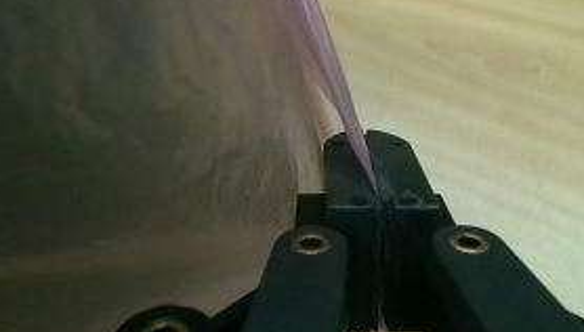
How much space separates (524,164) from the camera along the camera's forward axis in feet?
0.683

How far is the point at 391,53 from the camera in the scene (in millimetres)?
267

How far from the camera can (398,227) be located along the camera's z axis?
78mm

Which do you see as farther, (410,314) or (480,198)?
(480,198)

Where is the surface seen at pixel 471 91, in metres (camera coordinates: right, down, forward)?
(0.097, -0.040, 0.238)

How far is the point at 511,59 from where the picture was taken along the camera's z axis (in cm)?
24.1

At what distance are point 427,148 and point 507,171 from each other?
4.0cm

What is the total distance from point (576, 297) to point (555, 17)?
0.161 meters

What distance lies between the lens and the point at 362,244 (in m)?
0.080

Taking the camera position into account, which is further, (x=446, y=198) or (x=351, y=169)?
(x=446, y=198)

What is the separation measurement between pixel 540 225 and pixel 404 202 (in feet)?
0.472

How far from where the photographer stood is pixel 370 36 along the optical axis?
0.916 feet

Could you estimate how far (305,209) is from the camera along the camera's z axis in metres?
0.089

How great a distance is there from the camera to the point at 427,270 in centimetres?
7.1

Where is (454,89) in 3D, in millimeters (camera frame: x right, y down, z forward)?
(89, -42, 241)

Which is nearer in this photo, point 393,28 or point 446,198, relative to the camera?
point 446,198

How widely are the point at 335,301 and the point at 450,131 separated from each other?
190 millimetres
